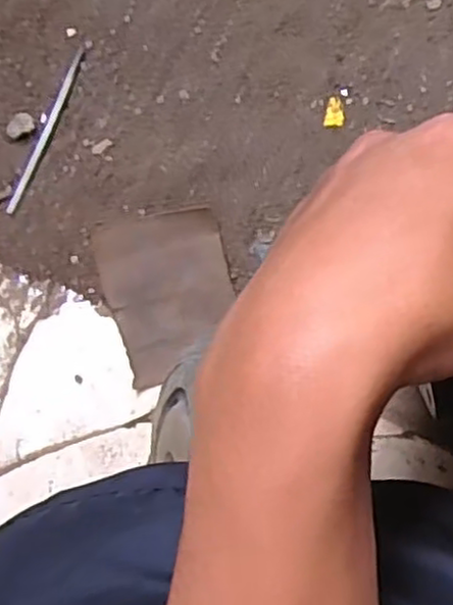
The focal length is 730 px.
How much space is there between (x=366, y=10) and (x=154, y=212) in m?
0.177

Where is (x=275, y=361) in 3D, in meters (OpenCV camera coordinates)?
(0.012, 0.015, 0.182)

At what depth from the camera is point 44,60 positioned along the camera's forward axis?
1.539 feet

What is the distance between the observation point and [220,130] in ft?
1.508

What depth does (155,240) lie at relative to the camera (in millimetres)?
459

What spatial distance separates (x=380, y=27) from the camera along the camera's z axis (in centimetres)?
45.5

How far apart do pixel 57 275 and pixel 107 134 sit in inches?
3.61

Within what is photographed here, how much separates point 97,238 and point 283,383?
30.1cm

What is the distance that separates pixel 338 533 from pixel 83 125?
1.140ft

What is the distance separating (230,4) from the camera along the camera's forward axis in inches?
18.15

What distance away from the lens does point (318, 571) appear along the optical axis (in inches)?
7.13

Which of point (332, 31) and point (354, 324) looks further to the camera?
point (332, 31)

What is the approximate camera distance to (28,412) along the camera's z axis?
460 millimetres

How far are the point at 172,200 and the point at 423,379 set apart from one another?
28.7 centimetres

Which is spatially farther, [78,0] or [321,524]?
[78,0]

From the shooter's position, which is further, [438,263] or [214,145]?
[214,145]

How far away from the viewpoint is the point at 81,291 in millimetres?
462

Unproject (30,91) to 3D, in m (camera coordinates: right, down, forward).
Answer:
(-0.117, -0.126, 0.469)

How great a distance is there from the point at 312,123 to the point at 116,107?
0.392ft

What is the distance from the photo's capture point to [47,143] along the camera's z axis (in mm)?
467

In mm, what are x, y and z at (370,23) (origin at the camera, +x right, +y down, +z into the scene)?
(88, -168, 455)
